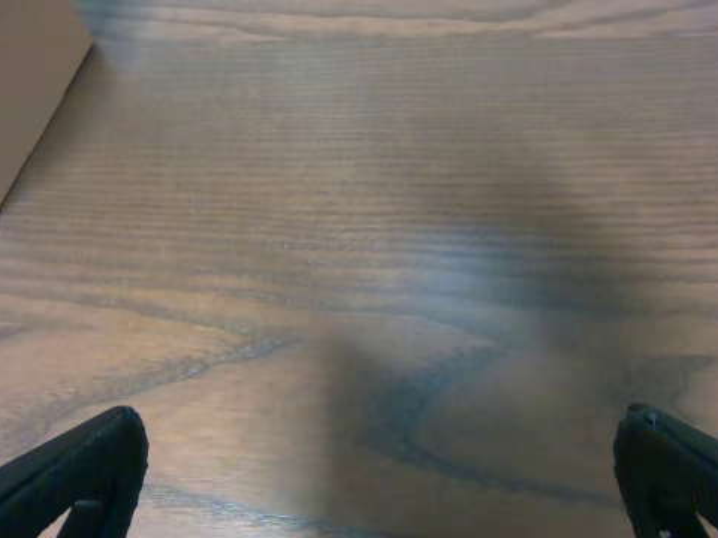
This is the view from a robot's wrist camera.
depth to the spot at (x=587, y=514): 6.2 inches
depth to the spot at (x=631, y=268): 7.7 inches
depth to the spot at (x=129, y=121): 10.2 inches
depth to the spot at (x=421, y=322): 7.6 inches
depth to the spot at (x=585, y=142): 8.9 inches
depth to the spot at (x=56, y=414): 7.5 inches
